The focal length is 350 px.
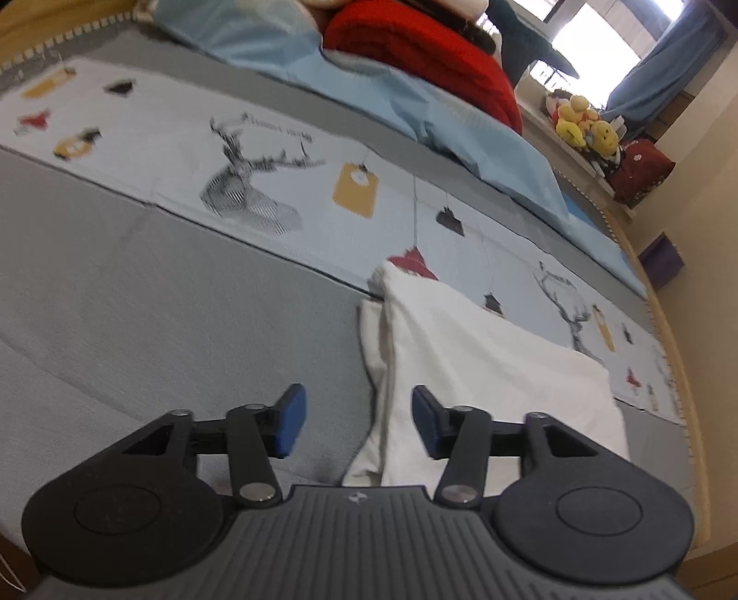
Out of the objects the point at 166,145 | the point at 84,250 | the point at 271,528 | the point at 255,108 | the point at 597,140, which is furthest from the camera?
the point at 597,140

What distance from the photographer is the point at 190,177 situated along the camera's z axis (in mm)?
344

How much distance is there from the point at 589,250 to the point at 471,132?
0.492 meters

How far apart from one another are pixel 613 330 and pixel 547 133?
3.006ft

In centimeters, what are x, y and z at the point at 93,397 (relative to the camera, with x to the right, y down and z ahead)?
(-19.8, 6.5, 19.2)

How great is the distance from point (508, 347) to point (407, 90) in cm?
59.4

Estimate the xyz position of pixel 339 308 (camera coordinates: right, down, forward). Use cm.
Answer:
(-2.1, -0.1, 34.0)

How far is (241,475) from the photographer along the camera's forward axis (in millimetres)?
65

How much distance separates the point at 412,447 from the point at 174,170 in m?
0.396

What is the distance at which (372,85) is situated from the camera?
0.656 metres

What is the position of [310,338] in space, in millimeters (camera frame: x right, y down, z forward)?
(-45, 25, 307)

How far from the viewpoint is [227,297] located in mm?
290

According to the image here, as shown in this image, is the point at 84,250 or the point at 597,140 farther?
the point at 597,140

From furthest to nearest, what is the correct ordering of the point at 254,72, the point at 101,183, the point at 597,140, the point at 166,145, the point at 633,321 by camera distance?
the point at 597,140 → the point at 633,321 → the point at 254,72 → the point at 166,145 → the point at 101,183

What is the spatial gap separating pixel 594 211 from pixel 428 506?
162.8 centimetres

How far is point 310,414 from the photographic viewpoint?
267mm

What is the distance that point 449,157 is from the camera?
2.335ft

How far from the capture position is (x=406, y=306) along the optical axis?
1.139 ft

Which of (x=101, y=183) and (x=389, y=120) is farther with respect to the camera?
(x=389, y=120)

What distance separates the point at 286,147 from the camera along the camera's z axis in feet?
1.495

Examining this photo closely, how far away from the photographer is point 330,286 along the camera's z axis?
35.0 cm

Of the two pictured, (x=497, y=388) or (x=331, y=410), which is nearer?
(x=331, y=410)
